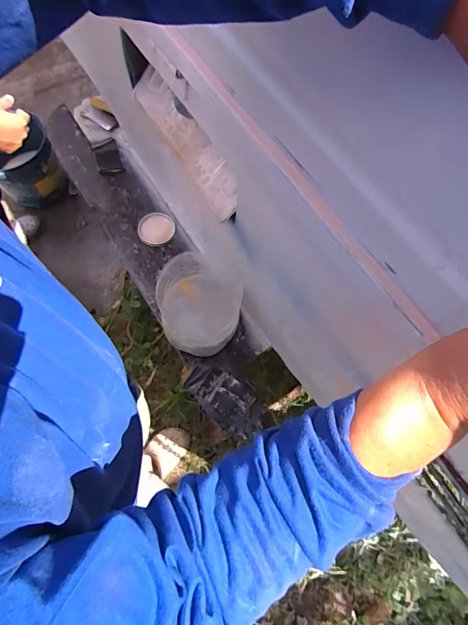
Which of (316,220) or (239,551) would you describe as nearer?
(239,551)

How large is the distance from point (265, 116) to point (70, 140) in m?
0.871

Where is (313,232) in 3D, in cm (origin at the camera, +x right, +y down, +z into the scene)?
(9.3, -9.5, 45.1)

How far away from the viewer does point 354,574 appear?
125.2 centimetres

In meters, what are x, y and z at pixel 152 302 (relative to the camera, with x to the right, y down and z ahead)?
(-0.199, -0.028, 0.962)

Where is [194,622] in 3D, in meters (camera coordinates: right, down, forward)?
(-0.025, 0.193, 0.268)

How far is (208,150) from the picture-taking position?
2.364ft

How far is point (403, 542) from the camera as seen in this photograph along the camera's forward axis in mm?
1228

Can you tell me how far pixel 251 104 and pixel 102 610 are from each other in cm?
46.6

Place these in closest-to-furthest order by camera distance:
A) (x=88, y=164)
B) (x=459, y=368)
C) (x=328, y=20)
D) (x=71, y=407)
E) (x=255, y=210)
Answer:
(x=459, y=368) < (x=328, y=20) < (x=71, y=407) < (x=255, y=210) < (x=88, y=164)

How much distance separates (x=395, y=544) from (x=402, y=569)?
6.3 centimetres

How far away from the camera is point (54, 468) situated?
0.944 ft

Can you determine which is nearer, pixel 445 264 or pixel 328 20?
pixel 328 20

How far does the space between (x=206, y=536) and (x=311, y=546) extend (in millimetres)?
70

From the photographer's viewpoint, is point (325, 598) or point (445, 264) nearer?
point (445, 264)

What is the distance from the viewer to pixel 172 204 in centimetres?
103.2

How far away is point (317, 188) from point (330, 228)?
47 millimetres

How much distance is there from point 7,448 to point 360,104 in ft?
1.134

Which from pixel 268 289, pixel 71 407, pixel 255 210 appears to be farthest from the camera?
pixel 268 289

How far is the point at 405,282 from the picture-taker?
379 millimetres

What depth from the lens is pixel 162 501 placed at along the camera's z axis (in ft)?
1.071

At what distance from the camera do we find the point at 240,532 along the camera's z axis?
0.275 meters

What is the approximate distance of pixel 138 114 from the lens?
41.82 inches
